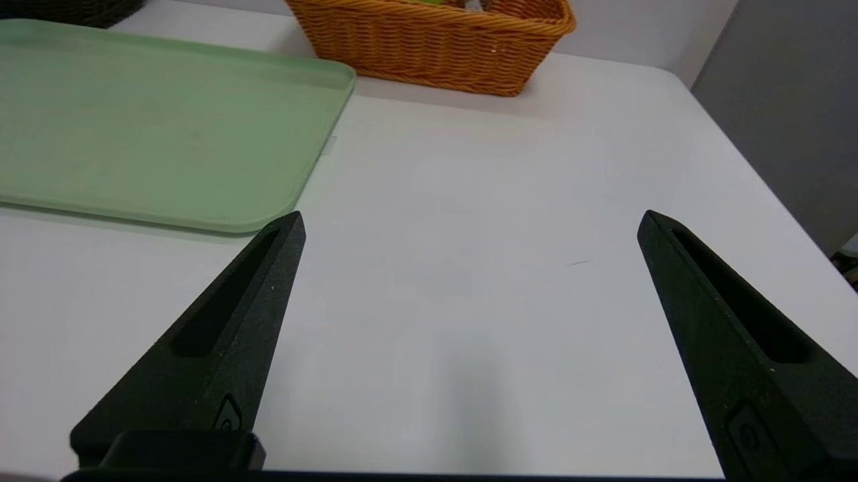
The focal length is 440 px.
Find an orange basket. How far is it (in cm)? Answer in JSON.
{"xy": [435, 43], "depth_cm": 42.4}
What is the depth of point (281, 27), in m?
0.545
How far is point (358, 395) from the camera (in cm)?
21.4
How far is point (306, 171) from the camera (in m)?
0.330
